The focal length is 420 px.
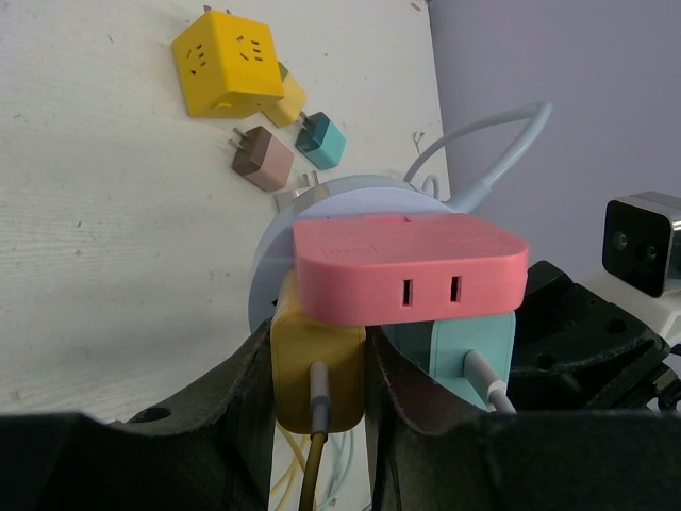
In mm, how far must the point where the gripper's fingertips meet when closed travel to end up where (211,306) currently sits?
211

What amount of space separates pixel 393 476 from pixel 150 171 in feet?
0.96

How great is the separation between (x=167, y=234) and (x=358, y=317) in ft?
0.83

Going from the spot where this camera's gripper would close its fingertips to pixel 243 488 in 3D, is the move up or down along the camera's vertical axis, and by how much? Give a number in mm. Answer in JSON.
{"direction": "down", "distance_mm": 26}

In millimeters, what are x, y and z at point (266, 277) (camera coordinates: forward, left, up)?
(173, 34, -8)

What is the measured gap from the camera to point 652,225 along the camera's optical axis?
0.19m

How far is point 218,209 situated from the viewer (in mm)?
348

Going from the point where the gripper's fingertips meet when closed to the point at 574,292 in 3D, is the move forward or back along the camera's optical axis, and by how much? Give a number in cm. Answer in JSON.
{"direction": "forward", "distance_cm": 6.2}

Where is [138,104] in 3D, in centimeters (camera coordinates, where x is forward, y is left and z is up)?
(30.4, 15.4, 11.4)

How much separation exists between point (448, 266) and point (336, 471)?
38.8cm

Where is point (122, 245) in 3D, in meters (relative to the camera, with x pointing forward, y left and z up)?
(0.285, 0.155, 0.009)

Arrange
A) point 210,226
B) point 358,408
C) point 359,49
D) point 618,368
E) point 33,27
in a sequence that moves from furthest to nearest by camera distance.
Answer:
point 359,49 > point 210,226 > point 33,27 > point 618,368 > point 358,408

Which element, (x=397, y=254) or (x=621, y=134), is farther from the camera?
(x=621, y=134)

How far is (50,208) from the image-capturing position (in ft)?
0.83

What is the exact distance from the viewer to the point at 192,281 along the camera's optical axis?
322 millimetres

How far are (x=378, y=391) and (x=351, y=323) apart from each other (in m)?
0.02

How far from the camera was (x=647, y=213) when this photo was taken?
0.627ft

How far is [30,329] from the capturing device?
241 millimetres

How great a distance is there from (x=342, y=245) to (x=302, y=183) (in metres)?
0.33

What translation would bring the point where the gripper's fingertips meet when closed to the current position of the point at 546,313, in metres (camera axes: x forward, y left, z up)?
(0.067, -0.112, -0.004)

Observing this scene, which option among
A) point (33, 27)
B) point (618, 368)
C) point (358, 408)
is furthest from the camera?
point (33, 27)

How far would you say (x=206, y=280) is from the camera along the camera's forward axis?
13.08 inches

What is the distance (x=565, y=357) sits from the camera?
169 mm

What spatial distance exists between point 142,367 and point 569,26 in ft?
2.39

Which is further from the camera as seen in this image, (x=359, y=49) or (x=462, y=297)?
(x=359, y=49)

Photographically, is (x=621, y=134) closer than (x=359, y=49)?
No

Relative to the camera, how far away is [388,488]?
0.09 metres
